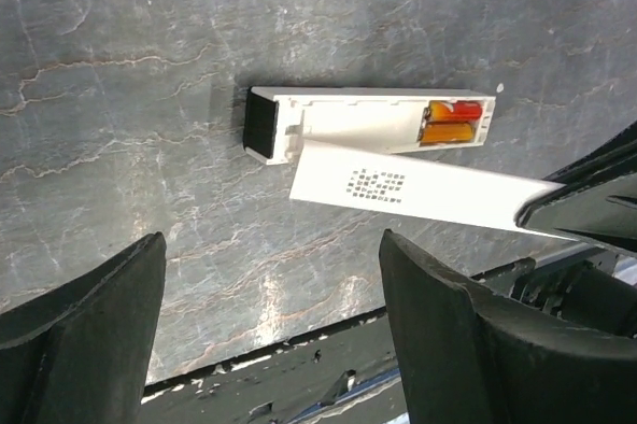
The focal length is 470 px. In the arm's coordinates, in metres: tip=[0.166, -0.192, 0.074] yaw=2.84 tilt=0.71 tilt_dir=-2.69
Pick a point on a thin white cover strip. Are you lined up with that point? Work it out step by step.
Thin white cover strip: at (419, 187)
Spot straight below the gripper: (190, 177)
Error right in the image ≈ 0.085 m
Error up in the image ≈ -0.005 m
Image right, in the arm's axes = (cos(yaw), sin(yaw)) = (cos(2.84), sin(2.84)) = (-0.955, 0.297)
Image up, in the arm's axes = (-sin(yaw), cos(yaw)) = (-0.297, -0.955)
Move = error right * image right + error up * image up = 0.085 * (-0.955, 0.297) + (-0.005) * (-0.297, -0.955) = (-0.080, 0.030) m
New position = tip + move = (0.166, -0.192) + (-0.080, 0.030) = (0.086, -0.162) m
Length of the move = sqrt((-0.080)^2 + 0.030^2) = 0.085 m
Lined up (within 0.02 m)? 0.085 >= 0.02, so no
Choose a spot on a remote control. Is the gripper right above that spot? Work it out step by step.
Remote control: at (354, 119)
Spot straight below the gripper: (190, 177)
Error right in the image ≈ 0.069 m
Error up in the image ≈ 0.021 m
Image right, in the arm's axes = (cos(yaw), sin(yaw)) = (cos(2.84), sin(2.84)) = (-0.955, 0.297)
Image up, in the arm's axes = (-sin(yaw), cos(yaw)) = (-0.297, -0.955)
Move = error right * image right + error up * image up = 0.069 * (-0.955, 0.297) + 0.021 * (-0.297, -0.955) = (-0.072, 0.000) m
New position = tip + move = (0.166, -0.192) + (-0.072, 0.000) = (0.094, -0.192) m
Length of the move = sqrt((-0.072)^2 + 0.000^2) = 0.072 m
Lined up (within 0.02 m)? 0.072 >= 0.02, so no
